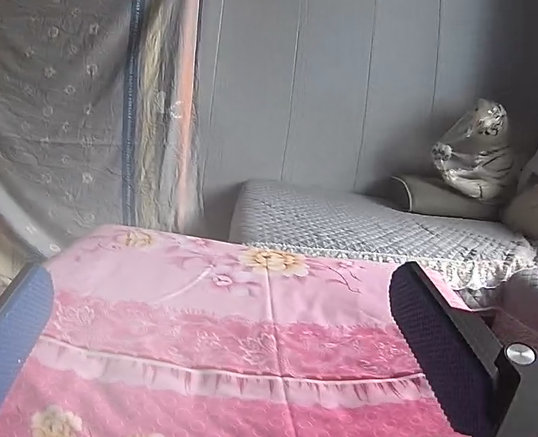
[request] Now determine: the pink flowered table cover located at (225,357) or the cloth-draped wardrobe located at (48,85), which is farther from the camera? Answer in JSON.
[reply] {"result": "cloth-draped wardrobe"}
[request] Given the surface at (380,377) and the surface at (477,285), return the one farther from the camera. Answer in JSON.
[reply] {"result": "surface at (477,285)"}
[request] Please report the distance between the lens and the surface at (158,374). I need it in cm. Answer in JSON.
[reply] {"result_cm": 42.7}
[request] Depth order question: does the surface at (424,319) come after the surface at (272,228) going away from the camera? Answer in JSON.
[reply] {"result": false}
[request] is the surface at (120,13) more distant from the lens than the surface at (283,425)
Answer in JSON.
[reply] {"result": true}
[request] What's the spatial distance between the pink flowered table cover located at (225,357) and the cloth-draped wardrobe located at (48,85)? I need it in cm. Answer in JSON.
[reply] {"result_cm": 145.8}
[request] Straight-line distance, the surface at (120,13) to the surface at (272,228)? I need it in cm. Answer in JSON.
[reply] {"result_cm": 100.7}
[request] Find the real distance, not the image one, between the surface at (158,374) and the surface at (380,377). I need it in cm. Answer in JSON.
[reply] {"result_cm": 25.9}
